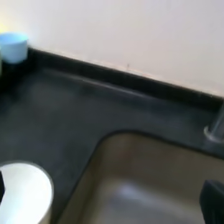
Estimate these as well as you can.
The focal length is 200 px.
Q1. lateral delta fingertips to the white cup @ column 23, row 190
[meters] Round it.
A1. 0.08 m left, more or less.

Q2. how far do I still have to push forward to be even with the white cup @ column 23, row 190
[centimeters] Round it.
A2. 6 cm forward.

